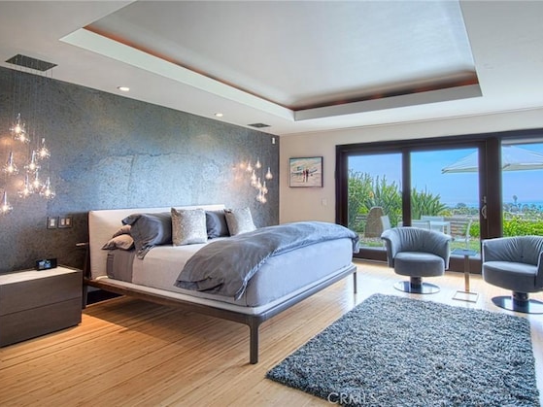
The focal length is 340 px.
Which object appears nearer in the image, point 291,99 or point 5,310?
point 5,310

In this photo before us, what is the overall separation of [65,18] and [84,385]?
255 centimetres

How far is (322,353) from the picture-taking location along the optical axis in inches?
105

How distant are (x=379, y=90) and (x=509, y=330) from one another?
3.40 m

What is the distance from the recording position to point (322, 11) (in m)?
2.69

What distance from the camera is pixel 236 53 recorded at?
3.61m

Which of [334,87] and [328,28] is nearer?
[328,28]

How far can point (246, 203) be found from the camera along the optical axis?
633cm

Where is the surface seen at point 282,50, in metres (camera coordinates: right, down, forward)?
(0.11, -1.59, 3.48)

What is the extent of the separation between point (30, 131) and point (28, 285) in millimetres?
1567

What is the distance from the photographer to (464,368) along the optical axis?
2385 mm

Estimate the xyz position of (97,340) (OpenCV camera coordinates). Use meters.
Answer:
(-1.55, 1.23, 3.08)

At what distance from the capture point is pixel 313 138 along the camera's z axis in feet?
22.4

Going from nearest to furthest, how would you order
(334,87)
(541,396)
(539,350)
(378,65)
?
(541,396)
(539,350)
(378,65)
(334,87)

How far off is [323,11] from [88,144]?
9.81 feet

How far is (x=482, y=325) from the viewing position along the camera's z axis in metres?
3.13

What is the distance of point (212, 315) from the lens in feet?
9.31

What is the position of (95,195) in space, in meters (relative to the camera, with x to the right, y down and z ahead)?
(-2.08, -0.09, 4.09)

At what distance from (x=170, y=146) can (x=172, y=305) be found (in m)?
2.60

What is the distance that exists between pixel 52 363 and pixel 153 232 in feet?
4.77

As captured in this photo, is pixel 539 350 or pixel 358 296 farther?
pixel 358 296

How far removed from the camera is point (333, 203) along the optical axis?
661 cm

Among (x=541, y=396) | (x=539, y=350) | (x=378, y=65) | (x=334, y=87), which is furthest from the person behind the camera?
(x=334, y=87)
